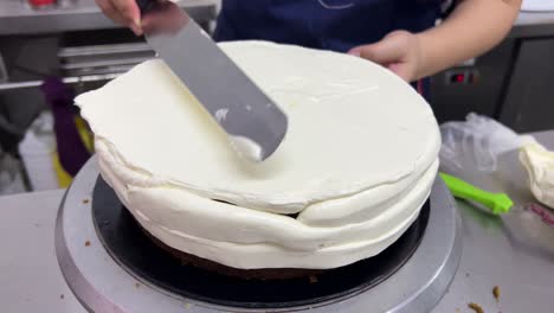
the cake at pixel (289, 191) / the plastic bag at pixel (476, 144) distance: 10.3 inches
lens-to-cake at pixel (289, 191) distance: 20.5 inches
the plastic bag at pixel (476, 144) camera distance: 28.1 inches
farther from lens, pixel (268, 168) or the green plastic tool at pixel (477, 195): the green plastic tool at pixel (477, 195)
